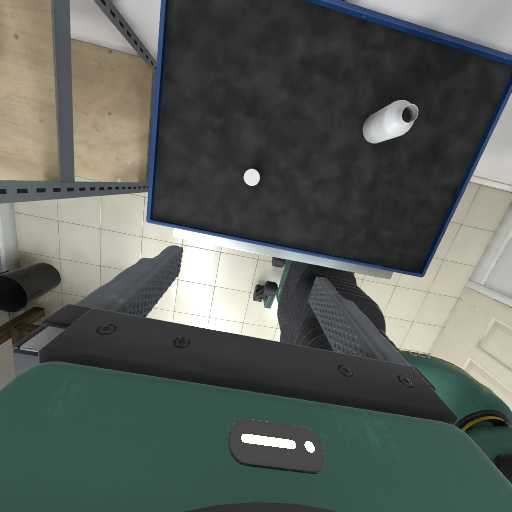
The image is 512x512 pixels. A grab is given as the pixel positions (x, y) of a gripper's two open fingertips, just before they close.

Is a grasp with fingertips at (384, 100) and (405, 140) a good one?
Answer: Yes

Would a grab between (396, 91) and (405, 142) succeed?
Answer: Yes

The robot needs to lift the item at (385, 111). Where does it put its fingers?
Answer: [[390, 96], [399, 143]]

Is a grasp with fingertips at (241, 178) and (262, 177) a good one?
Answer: Yes

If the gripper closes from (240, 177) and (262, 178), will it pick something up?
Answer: Yes

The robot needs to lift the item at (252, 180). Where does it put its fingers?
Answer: [[240, 170], [262, 184]]

